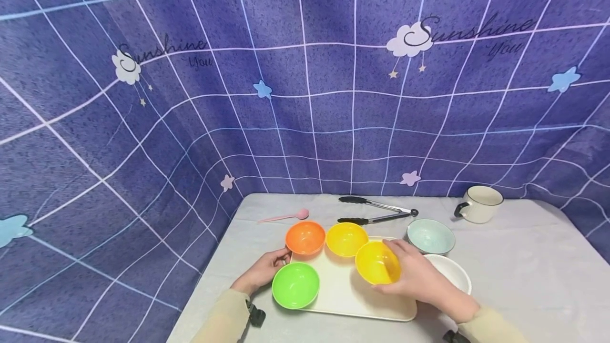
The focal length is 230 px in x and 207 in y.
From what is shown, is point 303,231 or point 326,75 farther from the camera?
point 303,231

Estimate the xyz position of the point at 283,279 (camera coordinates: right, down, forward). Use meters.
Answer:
(-0.067, 0.292, 0.551)

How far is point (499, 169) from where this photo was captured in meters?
0.607

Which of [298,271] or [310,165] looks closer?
[298,271]

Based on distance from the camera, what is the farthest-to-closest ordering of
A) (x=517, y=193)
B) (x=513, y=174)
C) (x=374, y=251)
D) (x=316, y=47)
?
(x=517, y=193), (x=513, y=174), (x=374, y=251), (x=316, y=47)

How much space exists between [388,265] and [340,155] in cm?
33.4

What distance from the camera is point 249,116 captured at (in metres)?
0.610

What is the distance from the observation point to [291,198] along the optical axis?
826 millimetres

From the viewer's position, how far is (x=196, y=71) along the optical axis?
534 mm

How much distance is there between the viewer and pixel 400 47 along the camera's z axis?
410mm

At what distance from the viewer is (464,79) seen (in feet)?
1.479

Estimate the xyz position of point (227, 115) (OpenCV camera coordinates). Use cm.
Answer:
(-22.9, -16.9, 62.1)

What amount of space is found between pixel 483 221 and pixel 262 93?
0.733 meters

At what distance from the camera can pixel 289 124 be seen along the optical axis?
1.956 ft

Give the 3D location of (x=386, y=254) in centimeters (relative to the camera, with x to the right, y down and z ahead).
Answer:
(17.8, 21.6, 53.3)

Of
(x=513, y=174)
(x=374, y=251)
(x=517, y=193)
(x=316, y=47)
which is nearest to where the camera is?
(x=316, y=47)

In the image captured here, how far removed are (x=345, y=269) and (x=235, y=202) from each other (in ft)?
1.572

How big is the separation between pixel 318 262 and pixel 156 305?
1.280 feet

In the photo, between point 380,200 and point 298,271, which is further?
point 380,200

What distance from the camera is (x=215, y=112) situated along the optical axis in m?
0.617

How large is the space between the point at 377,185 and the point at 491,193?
304mm

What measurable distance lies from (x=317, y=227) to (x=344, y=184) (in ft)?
0.657

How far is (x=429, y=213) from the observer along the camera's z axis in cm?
71.0
